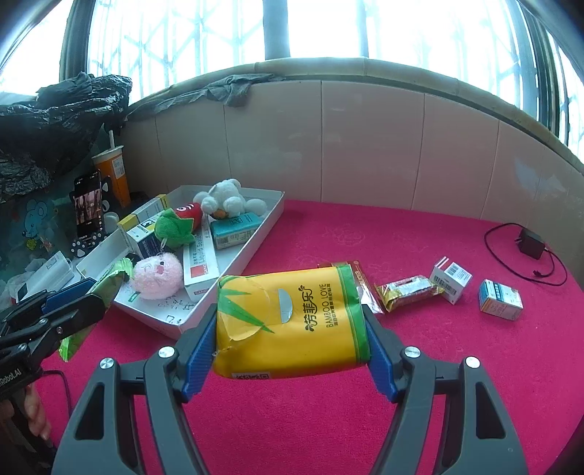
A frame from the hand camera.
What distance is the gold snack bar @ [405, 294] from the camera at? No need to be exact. 21 centimeters
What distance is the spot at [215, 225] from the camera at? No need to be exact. 33 centimeters
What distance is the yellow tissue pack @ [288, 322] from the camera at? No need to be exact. 10 centimeters
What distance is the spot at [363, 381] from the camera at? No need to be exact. 16 centimeters
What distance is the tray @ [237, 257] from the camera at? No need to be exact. 25 centimeters
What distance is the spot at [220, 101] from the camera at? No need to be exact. 37 centimeters
